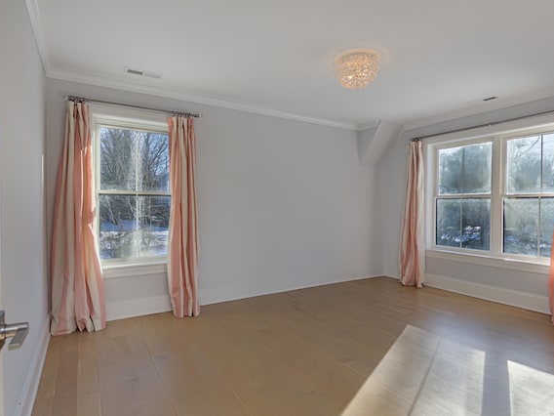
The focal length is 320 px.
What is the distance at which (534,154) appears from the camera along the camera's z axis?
13.4ft

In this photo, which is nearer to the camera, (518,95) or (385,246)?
(518,95)

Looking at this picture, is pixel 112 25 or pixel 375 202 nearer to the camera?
pixel 112 25

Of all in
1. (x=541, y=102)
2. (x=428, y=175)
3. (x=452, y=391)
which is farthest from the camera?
(x=428, y=175)

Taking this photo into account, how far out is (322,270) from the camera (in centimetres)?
520

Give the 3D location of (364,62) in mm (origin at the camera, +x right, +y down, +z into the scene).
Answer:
(776, -1298, 2837)

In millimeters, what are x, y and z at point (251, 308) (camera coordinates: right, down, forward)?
(-327, 1258, 3989)

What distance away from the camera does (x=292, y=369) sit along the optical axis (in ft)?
8.26

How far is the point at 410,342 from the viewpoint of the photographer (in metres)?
3.04

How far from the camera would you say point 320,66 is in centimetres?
315

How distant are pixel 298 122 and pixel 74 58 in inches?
117

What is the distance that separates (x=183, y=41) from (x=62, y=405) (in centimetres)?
283

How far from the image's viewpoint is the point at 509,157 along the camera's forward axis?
433 cm

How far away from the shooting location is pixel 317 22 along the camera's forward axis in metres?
2.40

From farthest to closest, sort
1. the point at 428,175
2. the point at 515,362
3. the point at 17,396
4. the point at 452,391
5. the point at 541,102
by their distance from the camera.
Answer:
the point at 428,175 > the point at 541,102 > the point at 515,362 > the point at 452,391 > the point at 17,396

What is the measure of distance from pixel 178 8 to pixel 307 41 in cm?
104

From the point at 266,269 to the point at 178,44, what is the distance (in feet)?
9.98

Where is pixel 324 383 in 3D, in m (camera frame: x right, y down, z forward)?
(0.35, 1.28, 2.33)

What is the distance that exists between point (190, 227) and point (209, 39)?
2027mm

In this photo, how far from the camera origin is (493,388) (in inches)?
90.2

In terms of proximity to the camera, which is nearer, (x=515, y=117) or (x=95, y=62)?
(x=95, y=62)

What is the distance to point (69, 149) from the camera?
10.4 feet

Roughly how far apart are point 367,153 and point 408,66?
2.46m
